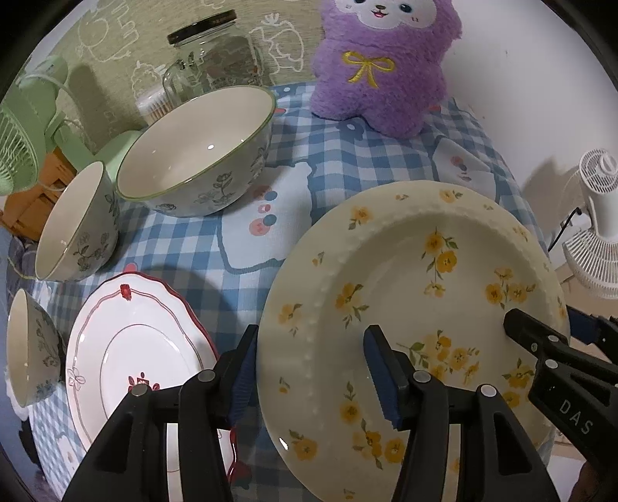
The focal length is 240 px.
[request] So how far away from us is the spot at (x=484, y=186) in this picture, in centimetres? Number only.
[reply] 15.8
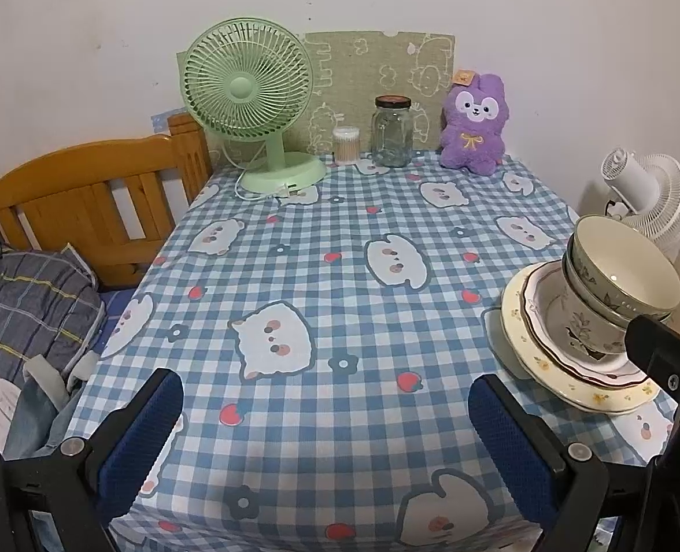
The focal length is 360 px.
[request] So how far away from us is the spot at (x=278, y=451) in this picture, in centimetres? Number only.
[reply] 26.4
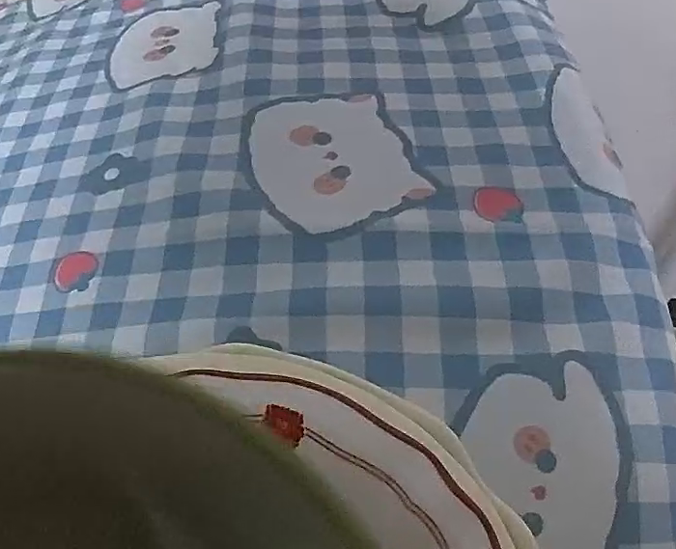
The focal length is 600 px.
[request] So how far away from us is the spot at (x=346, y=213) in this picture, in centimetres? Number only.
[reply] 26.5
